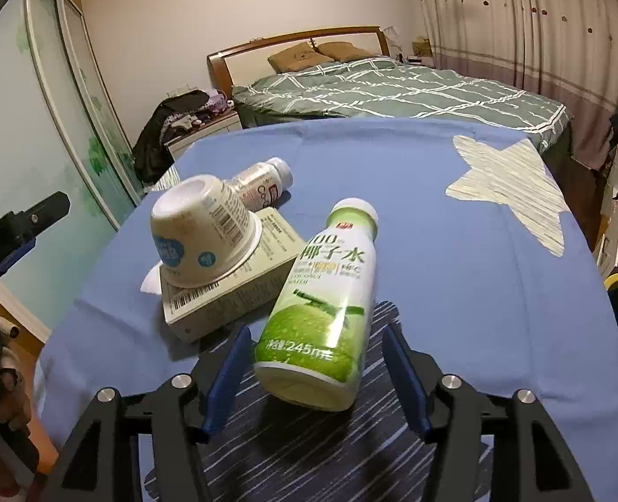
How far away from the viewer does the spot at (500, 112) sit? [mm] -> approx. 911 mm
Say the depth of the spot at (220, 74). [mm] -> approx. 1851 mm
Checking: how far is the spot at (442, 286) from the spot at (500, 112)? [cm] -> approx. 128.3 cm
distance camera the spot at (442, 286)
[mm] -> approx. 184 mm
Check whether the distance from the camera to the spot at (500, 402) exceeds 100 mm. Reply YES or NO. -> NO
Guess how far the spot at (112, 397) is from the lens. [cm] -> approx. 5.6 cm
